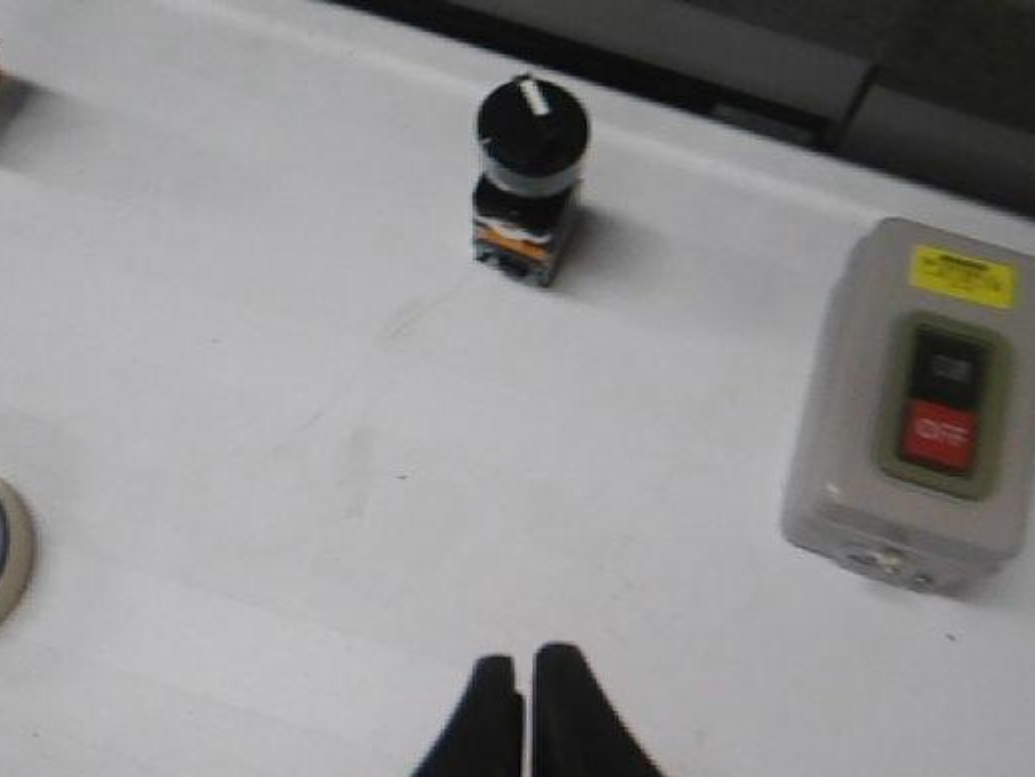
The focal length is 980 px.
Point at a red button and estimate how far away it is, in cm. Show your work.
Position in the image: (939, 431)
Edges: (905, 428), (973, 445)
Size in the image = √((973 − 905)² + (445 − 428)²) = 70 px
Real size ≈ 2.0 cm
Depth = focal length × real size ÷ size in the image = 980 × 2.0 ÷ 70 = 28.0 cm
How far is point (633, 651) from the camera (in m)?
0.31
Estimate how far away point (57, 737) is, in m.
0.29
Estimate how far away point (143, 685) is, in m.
0.30
